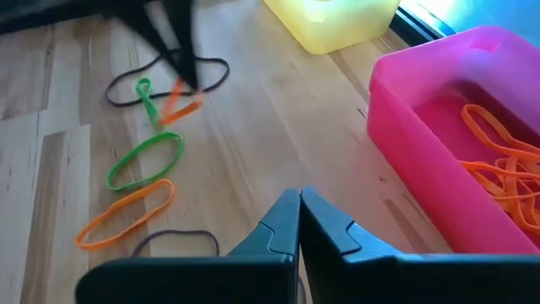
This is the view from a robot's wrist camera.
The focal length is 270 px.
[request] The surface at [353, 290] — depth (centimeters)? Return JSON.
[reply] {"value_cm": 5}
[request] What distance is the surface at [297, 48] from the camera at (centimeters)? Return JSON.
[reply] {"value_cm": 33}
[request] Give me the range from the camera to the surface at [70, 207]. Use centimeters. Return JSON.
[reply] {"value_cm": 22}
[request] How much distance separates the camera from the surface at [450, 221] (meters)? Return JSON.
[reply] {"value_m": 0.18}
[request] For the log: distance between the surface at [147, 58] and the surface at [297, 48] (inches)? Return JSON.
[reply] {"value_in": 7}
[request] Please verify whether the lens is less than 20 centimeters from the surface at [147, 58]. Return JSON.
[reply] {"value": false}
